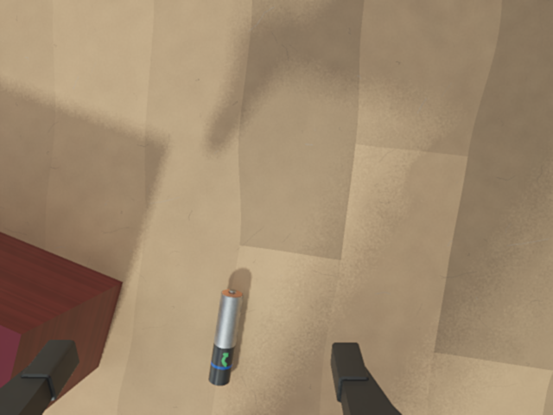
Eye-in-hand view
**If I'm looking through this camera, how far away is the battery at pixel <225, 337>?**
~6.9 in.

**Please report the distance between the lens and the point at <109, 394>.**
~7.9 in.

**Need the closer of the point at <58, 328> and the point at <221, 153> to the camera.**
The point at <58, 328>.

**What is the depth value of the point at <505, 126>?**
~6.1 in.

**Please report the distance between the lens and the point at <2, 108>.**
~7.6 in.

